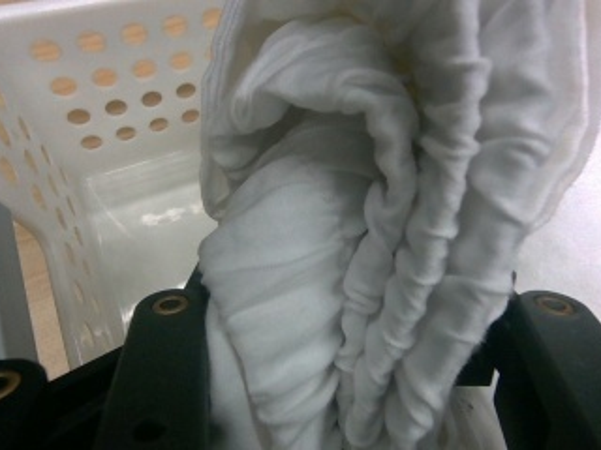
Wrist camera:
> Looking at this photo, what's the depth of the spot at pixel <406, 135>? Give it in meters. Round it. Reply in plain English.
Measured from the camera, the spot at pixel <406, 135> is 0.07 m away.
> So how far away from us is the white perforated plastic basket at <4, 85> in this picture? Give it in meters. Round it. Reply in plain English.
Along the camera's viewing axis, the white perforated plastic basket at <4, 85> is 0.14 m out.
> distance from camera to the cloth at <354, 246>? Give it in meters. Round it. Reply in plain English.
The cloth at <354, 246> has a depth from the camera of 0.08 m.
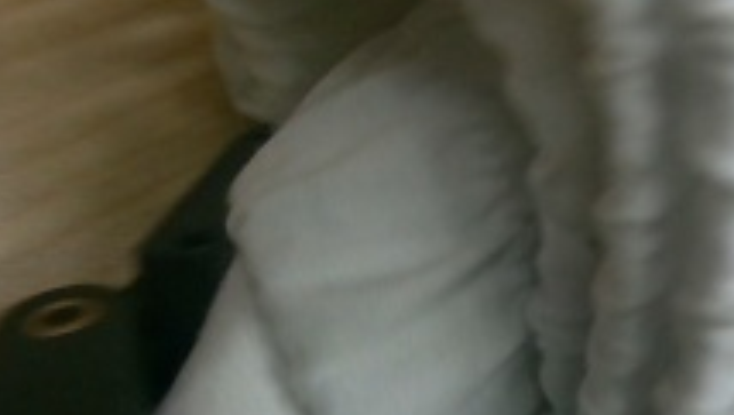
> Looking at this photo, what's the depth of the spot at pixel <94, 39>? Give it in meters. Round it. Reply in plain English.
Measured from the camera, the spot at pixel <94, 39> is 0.11 m away.
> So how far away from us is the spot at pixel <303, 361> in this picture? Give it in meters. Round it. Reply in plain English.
Along the camera's viewing axis, the spot at pixel <303, 361> is 0.07 m out.
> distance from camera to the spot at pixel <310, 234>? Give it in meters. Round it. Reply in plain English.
The spot at pixel <310, 234> has a depth from the camera of 0.07 m.
